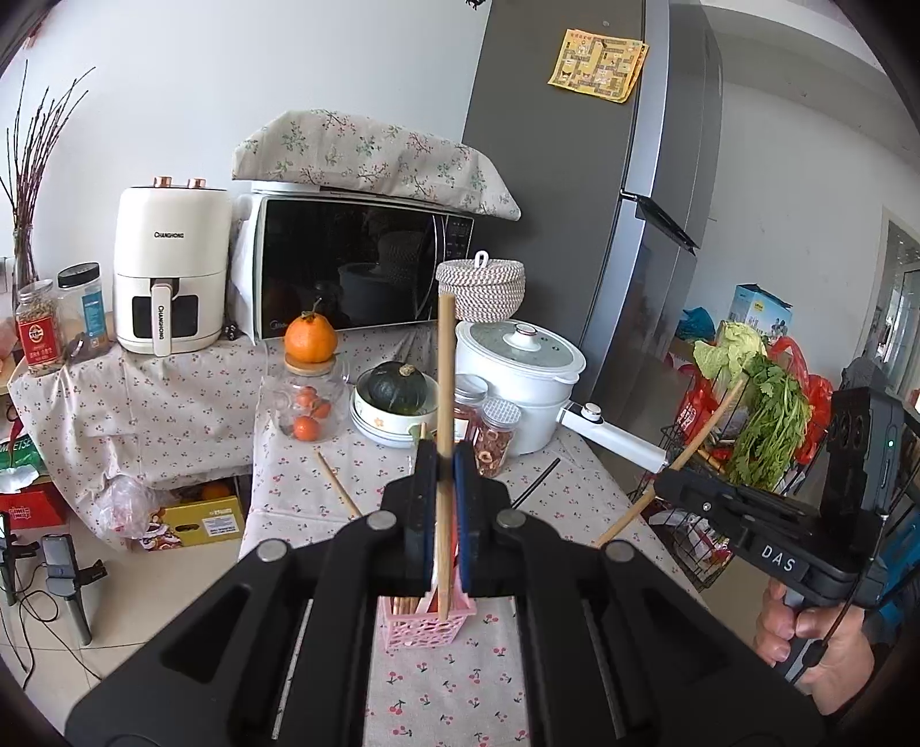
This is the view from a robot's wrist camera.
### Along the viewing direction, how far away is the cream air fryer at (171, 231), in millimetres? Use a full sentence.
Along the camera's viewing axis, the cream air fryer at (171, 231) is 407 millimetres out.

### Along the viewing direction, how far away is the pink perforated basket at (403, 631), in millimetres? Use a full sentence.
Along the camera's viewing axis, the pink perforated basket at (403, 631) is 246 millimetres out.

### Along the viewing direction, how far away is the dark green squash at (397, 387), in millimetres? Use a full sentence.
Along the camera's viewing axis, the dark green squash at (397, 387) is 556 millimetres out.

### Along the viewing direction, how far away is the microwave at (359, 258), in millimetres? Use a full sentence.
Along the camera's viewing axis, the microwave at (359, 258) is 609 millimetres out.

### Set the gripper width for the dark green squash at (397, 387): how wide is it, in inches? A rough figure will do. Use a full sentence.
A gripper closing on the dark green squash at (397, 387) needs an opening of about 4 inches.

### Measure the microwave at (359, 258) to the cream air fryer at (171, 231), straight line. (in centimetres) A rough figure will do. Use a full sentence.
Going straight from the microwave at (359, 258) to the cream air fryer at (171, 231) covers 34 centimetres.

